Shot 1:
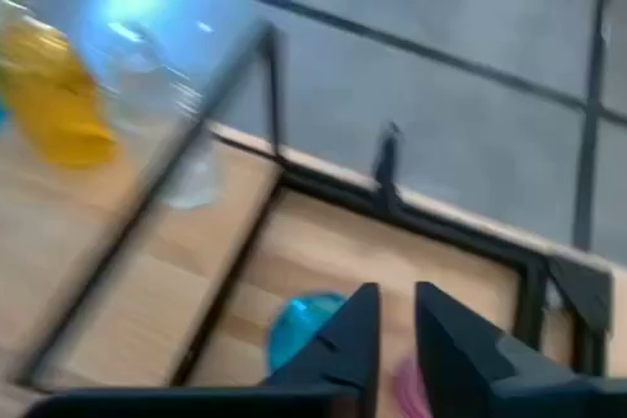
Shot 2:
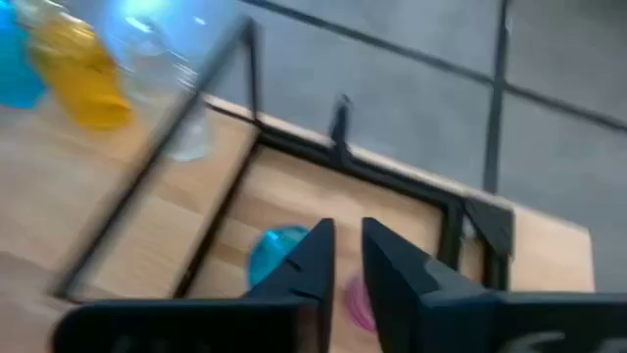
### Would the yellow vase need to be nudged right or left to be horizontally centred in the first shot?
right

